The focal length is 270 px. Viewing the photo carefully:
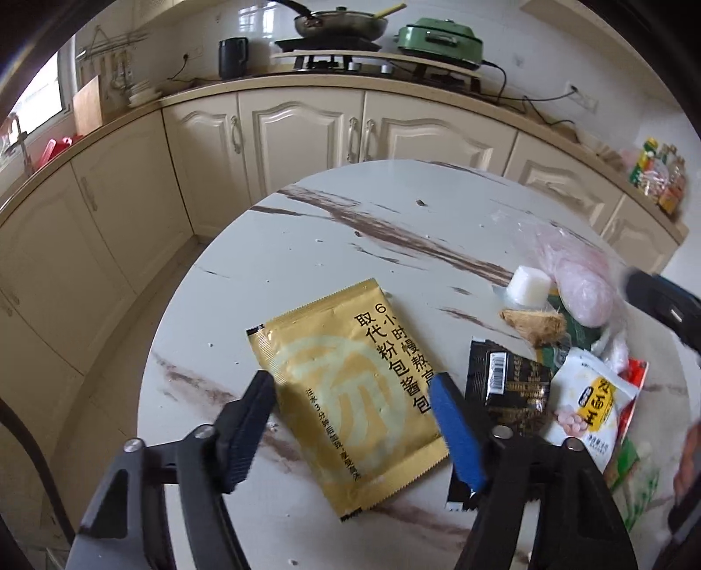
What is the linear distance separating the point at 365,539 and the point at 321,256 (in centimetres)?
16.5

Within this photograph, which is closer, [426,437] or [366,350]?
[426,437]

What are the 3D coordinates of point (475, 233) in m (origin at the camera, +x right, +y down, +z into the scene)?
(0.109, -0.067, 0.225)

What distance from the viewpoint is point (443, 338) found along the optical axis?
0.497 ft

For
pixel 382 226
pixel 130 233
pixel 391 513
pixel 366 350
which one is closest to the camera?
pixel 391 513

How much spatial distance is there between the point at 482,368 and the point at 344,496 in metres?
0.091

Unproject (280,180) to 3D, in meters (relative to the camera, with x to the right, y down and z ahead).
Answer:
(-0.233, -0.414, 0.822)

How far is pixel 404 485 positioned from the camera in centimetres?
10.1

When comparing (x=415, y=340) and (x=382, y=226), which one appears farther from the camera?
(x=382, y=226)

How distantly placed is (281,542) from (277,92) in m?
0.874

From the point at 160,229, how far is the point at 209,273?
1114 mm

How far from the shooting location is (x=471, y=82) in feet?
2.105

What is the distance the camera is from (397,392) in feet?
0.409

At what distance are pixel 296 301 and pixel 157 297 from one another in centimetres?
119.3

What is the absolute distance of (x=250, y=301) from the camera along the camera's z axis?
0.156 metres

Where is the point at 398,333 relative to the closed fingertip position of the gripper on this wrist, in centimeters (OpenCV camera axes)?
(2.4, -2.2, 1.1)

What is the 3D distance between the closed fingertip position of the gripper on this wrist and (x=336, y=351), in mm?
16

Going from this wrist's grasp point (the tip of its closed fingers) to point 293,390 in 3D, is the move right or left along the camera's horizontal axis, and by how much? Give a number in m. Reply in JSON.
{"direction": "left", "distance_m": 0.027}

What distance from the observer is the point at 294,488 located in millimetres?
97

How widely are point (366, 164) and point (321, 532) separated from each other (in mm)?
330

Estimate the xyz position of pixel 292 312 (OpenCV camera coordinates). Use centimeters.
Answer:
(-3.1, 0.2, 14.5)

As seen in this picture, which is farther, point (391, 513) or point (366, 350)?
point (366, 350)

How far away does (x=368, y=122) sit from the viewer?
61.2 cm

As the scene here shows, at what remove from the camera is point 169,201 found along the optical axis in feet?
3.109

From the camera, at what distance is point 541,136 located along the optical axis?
1.581 ft

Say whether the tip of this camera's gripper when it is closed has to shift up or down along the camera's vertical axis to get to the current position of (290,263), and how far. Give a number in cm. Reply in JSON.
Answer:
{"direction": "up", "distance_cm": 6.4}

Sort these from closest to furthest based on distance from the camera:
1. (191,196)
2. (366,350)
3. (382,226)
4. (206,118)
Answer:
1. (366,350)
2. (382,226)
3. (206,118)
4. (191,196)
